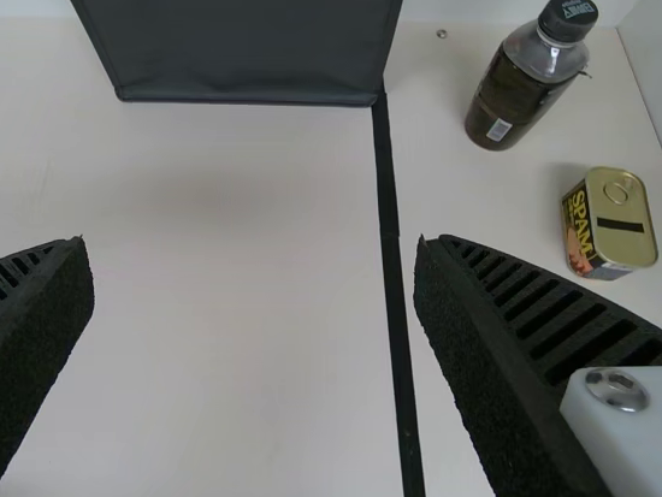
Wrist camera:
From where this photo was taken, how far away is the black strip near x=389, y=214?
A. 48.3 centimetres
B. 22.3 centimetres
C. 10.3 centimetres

A

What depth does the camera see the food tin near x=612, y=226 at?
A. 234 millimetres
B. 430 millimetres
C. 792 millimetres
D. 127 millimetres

B

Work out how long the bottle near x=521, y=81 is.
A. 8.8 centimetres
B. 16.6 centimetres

B

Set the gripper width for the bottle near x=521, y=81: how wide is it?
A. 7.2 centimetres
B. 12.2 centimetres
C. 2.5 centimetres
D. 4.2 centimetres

A

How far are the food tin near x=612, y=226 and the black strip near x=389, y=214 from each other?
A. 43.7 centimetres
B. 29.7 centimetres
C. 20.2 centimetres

C

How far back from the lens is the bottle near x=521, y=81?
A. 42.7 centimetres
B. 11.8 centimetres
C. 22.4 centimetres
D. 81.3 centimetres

A

